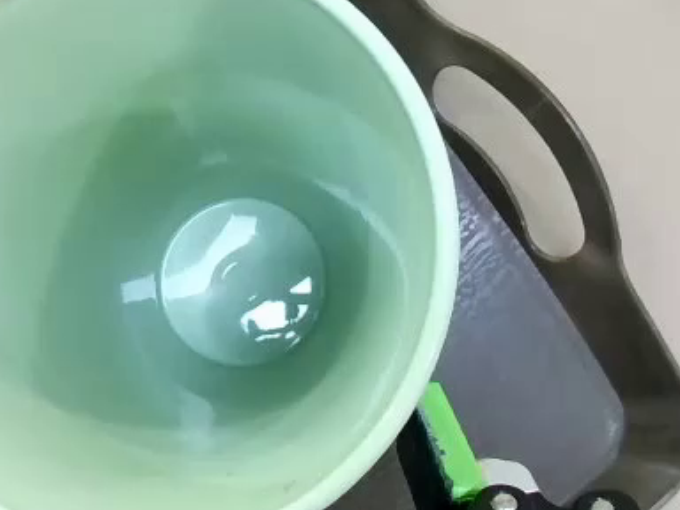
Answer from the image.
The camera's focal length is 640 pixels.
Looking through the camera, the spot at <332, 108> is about 11 centimetres away.
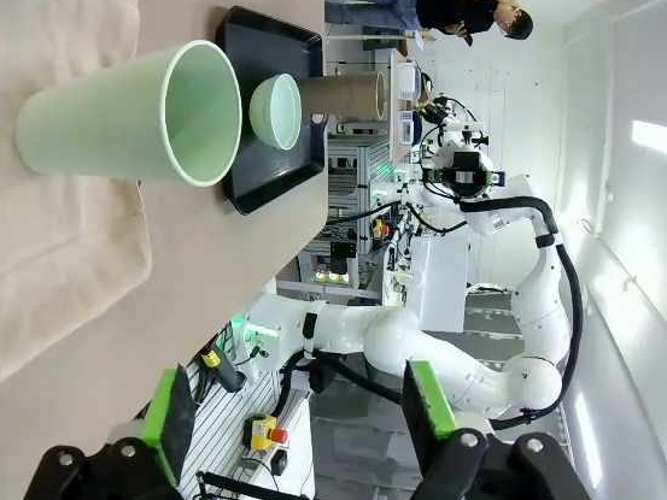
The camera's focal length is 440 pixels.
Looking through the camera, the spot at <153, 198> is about 44 centimetres away.
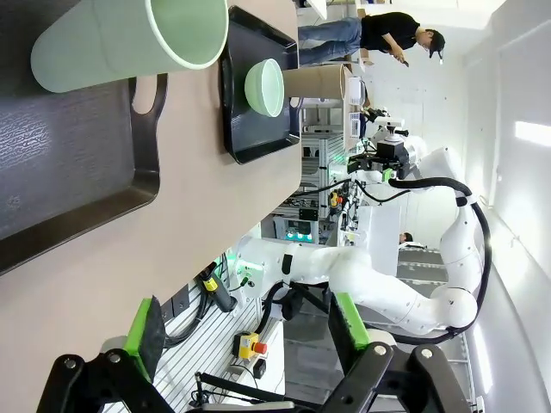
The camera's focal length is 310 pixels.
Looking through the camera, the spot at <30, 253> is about 20 centimetres away.
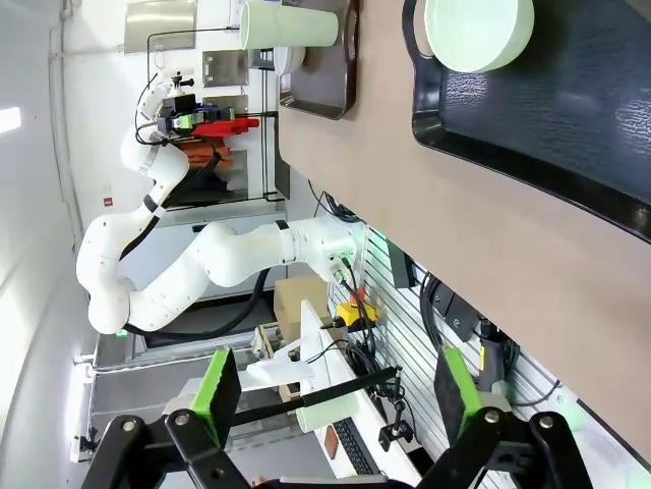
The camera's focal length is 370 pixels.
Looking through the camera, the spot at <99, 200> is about 406 centimetres away.
